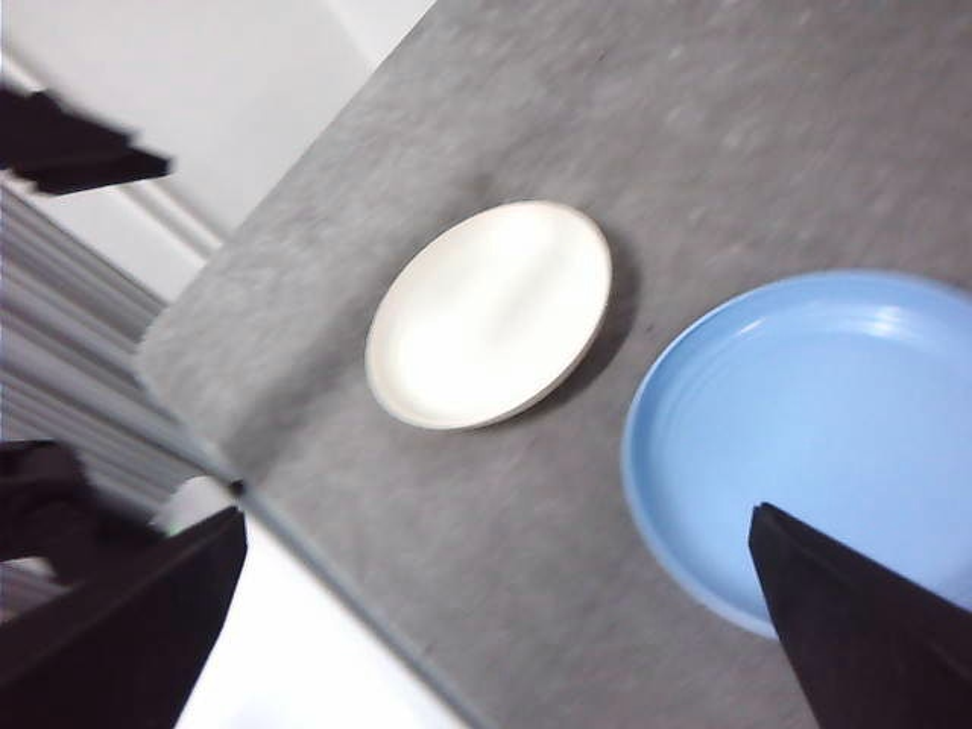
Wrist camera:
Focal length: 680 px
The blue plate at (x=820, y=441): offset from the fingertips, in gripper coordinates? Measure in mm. Using the gripper's own axes, the move from the fingertips to the blue plate at (x=820, y=441) is 166 mm to the right, 94 mm down and 211 mm forward.
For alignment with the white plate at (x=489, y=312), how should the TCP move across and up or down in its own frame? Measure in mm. Move the gripper 7 mm to the left and 82 mm down.
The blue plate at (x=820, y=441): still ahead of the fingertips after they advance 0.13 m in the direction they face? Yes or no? Yes.
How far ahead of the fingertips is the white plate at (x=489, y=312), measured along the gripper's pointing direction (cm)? Around 39.9 cm forward.
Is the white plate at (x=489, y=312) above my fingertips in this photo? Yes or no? Yes.
